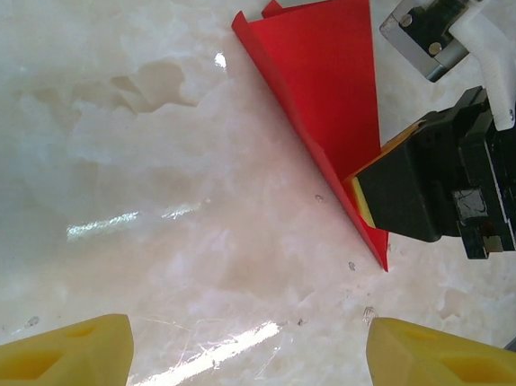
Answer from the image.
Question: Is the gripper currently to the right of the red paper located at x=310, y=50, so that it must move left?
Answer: Nope.

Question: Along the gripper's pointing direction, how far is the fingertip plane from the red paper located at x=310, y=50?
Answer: 7.6 inches or so.

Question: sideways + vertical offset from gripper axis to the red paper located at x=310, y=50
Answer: It's 1.6 inches to the right and 2.4 inches up in the gripper's frame.

